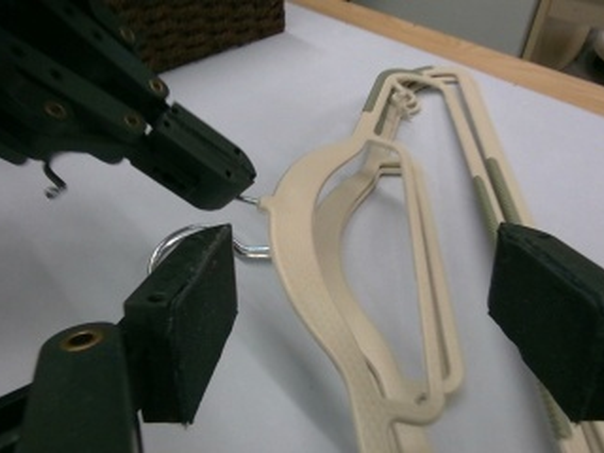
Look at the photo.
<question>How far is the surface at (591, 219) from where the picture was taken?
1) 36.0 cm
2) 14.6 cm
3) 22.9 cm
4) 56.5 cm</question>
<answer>3)</answer>
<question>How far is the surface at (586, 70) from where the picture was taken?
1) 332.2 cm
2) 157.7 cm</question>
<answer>2)</answer>
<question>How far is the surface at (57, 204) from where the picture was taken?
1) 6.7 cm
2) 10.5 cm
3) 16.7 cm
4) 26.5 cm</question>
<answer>4)</answer>
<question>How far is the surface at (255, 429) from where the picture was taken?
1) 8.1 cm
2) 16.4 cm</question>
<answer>2)</answer>
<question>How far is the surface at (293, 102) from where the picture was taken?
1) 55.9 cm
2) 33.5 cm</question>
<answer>2)</answer>
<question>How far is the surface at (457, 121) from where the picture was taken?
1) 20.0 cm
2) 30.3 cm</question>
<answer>2)</answer>
